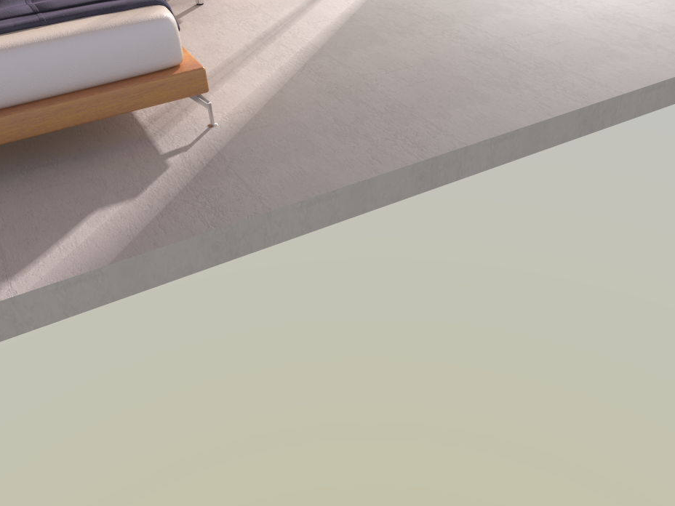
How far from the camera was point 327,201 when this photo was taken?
2764 millimetres

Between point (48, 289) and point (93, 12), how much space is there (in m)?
1.36

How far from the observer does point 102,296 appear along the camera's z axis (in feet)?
8.10

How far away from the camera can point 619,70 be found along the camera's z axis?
357 cm

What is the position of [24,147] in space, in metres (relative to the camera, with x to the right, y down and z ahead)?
(-1.55, -0.52, 3.17)

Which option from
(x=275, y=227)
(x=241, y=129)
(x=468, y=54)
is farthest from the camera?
(x=468, y=54)

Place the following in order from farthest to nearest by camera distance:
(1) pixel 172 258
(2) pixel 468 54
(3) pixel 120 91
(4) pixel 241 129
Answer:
1. (2) pixel 468 54
2. (4) pixel 241 129
3. (3) pixel 120 91
4. (1) pixel 172 258

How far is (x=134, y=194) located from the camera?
279 cm

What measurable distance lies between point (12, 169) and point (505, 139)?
233cm

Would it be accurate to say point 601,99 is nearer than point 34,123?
No

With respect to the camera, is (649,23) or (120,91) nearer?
(120,91)

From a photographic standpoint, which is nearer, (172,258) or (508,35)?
(172,258)

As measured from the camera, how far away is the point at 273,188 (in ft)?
9.11

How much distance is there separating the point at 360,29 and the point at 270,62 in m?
0.74

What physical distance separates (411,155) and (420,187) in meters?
0.15

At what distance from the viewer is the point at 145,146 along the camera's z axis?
313cm

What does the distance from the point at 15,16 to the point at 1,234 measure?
3.45 feet

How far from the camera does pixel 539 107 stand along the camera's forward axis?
3271 millimetres

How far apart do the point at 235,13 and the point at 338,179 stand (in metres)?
2.42

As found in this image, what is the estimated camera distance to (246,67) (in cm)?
385

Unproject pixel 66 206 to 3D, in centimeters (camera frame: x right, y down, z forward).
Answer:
(-115, -20, 274)

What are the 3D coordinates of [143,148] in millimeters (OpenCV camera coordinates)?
(-936, -504, 3108)

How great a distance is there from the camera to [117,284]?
8.11 ft
